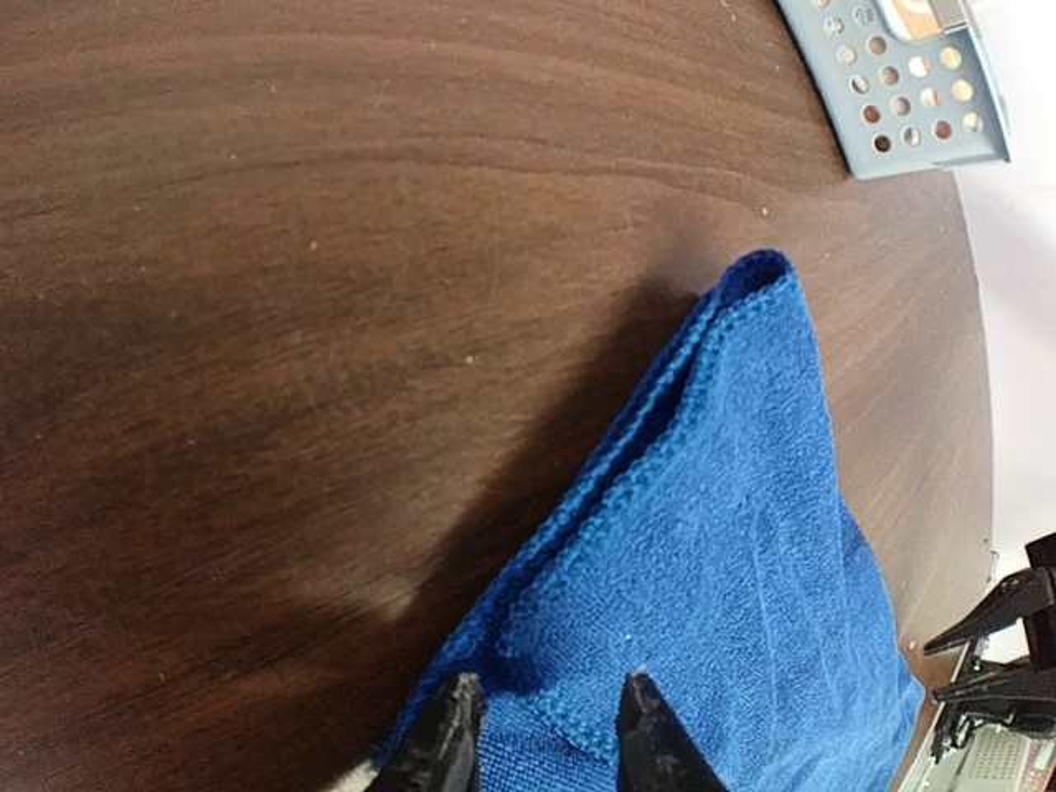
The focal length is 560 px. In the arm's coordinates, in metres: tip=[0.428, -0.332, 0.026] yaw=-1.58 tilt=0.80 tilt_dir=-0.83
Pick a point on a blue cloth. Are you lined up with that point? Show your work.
Blue cloth: pixel (702, 560)
Going straight down, the gripper lands at: (530, 691)
Offset right in the image: about 0.051 m
Offset up in the image: about 0.020 m
Image right, in the arm's axes = (cos(yaw), sin(yaw)) = (cos(-1.58), sin(-1.58)) = (-0.009, -1.000)
Image up, in the arm's axes = (-sin(yaw), cos(yaw)) = (1.000, -0.009)
Move = offset right * image right + offset up * image up = 0.051 * (-0.009, -1.000) + 0.020 * (1.000, -0.009) = (0.020, -0.051) m
New position = tip + move = (0.428, -0.332) + (0.020, -0.051) = (0.448, -0.383) m
Distance to move = sqrt(0.020^2 + (-0.051)^2) = 0.055 m
Lined up (within 0.02 m)? 0.055 >= 0.02, so no
